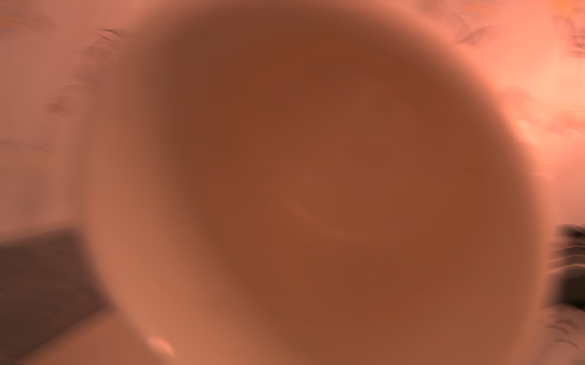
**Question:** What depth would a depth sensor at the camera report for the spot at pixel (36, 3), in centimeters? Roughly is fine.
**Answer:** 50 centimetres

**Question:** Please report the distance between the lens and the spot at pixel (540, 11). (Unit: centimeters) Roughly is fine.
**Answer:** 55 centimetres

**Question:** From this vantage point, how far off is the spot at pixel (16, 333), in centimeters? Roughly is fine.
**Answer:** 43 centimetres

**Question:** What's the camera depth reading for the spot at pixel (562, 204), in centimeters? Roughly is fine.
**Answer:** 56 centimetres

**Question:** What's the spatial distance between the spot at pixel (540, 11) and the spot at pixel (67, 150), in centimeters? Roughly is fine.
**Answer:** 99 centimetres

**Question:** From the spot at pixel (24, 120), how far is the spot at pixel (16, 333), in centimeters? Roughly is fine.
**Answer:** 30 centimetres

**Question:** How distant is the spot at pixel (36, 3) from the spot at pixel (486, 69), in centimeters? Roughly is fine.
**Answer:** 79 centimetres

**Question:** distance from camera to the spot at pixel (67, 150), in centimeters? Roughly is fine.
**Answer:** 63 centimetres

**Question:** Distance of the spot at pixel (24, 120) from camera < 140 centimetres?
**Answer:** yes

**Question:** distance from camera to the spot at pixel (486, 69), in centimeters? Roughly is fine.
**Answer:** 59 centimetres

